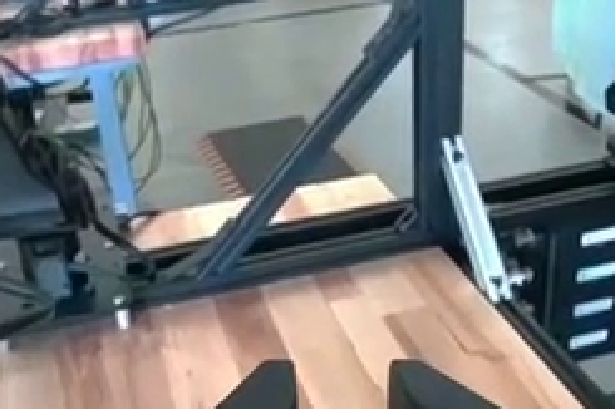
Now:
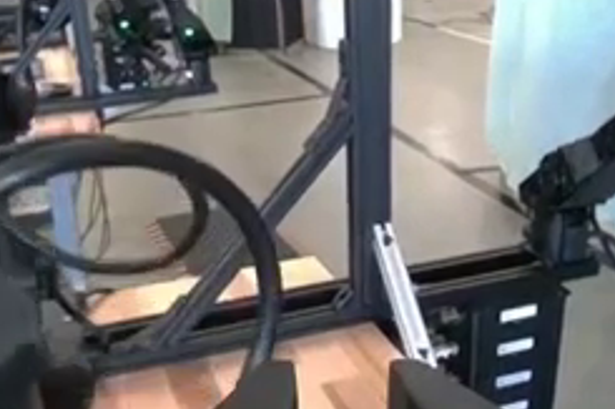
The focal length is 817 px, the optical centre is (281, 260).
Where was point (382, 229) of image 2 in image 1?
[452, 143]
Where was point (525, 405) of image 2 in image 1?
[605, 334]
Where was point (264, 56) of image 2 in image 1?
out of view
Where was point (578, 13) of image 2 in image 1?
out of view
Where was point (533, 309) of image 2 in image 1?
out of view
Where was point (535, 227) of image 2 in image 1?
out of view
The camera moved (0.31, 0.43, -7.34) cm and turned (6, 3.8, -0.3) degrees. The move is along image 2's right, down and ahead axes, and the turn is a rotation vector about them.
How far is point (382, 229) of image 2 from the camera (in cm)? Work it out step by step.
In image 1: (452, 143)
Lens distortion: small
Without the rotation = (452, 143) rotated by (-6, -3.8, 0.3) degrees = (395, 231)
Shift in x = 395 − 382 = 13 px
Pixels from centre = 395 − 281 = 114 px
Depth = (focal length × move right − pixels from centre × move ahead) / shift = (817 × 0.31 − 114 × (-7.34)) / 13 = (253.27 − (-836.76)) / 13 = 1090.03 / 13 = 83.8 cm
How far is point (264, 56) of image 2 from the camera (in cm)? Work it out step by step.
In image 1: out of view, so can't triangulate
Estimated depth ≈ 592.0 cm
